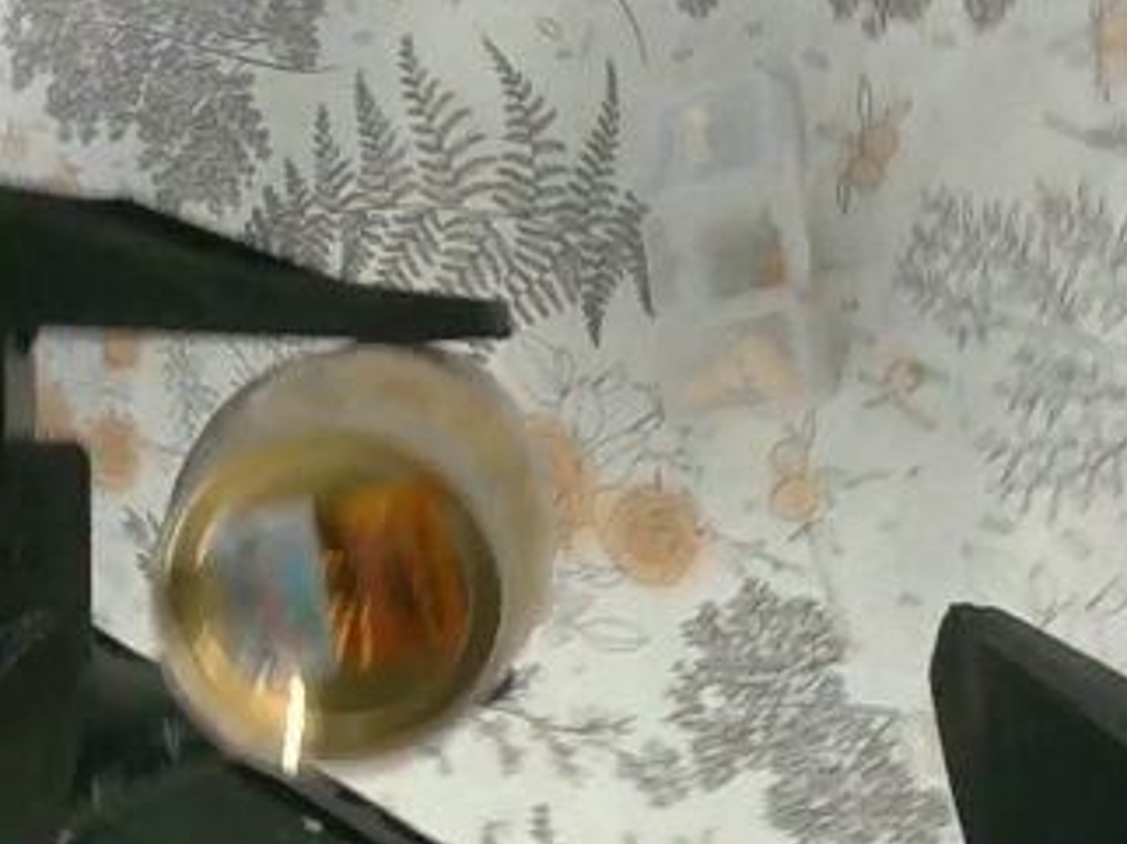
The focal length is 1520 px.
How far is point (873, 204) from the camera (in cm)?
37.6
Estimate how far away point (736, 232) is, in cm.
39.0
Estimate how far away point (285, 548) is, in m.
0.16
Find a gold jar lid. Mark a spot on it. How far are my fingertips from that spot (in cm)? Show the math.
Where the fingertips would meet: pixel (503, 642), depth ≈ 14.9 cm
Gold jar lid: pixel (327, 551), depth ≈ 16.2 cm
Ahead = object depth - fingertip depth = 16.2 - 14.9 = 1.3 cm
Right of the fingertips ≈ -1.9 cm
Down from the fingertips ≈ -0.8 cm
Straight-line distance = sqrt(ahead^2 + right^2 + down^2) = sqrt(1.3^2 + (-1.9)^2 + (-0.8)^2) = 2.4 cm
